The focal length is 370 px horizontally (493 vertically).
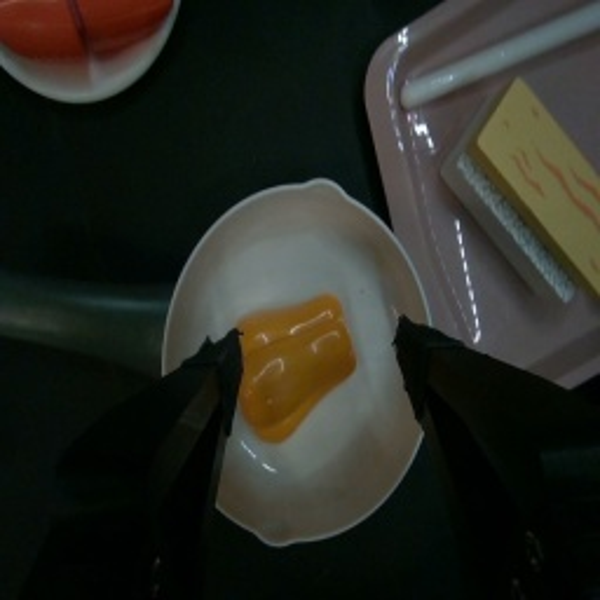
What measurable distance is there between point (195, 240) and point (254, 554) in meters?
0.119

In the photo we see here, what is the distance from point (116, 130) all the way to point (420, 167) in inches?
5.67

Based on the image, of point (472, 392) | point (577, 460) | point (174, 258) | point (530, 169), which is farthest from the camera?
point (174, 258)

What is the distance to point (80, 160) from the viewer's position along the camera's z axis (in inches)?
6.71

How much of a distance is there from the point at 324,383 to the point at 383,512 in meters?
0.061

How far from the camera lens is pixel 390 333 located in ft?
0.570

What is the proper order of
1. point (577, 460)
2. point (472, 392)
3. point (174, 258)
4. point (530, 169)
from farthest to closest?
point (174, 258) → point (530, 169) → point (472, 392) → point (577, 460)

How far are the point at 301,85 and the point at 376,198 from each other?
5.3 cm

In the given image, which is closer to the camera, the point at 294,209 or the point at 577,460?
the point at 577,460

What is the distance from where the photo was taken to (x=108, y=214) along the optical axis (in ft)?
0.564

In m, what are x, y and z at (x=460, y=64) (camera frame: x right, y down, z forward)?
(0.073, -0.080, 0.167)

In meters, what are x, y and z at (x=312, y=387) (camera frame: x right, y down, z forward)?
(0.005, 0.031, 0.168)

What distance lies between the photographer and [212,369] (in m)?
0.111

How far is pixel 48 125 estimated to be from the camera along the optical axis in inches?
6.65

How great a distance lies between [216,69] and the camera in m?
0.171

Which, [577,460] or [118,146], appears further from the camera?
[118,146]

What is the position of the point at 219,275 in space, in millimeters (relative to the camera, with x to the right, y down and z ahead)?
(-37, -8, 165)

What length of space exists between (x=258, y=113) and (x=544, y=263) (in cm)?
13.7

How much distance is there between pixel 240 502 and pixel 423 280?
0.368 ft

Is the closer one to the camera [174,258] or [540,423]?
[540,423]

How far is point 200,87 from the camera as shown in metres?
0.171

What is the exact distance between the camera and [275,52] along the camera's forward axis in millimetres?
172

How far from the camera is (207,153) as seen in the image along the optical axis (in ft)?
0.566
